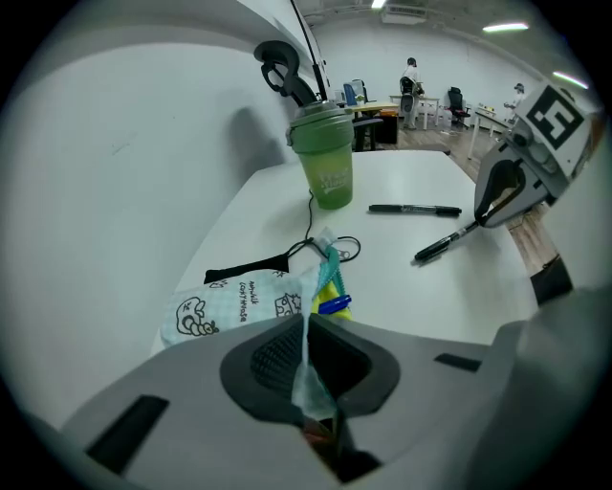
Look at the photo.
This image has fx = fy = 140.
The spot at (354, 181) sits eleven inches from the camera.
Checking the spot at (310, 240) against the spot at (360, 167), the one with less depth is the spot at (310, 240).
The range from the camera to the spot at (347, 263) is seven inches.
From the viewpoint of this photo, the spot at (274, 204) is twelve inches away.
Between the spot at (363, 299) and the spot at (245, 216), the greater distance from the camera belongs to the spot at (245, 216).
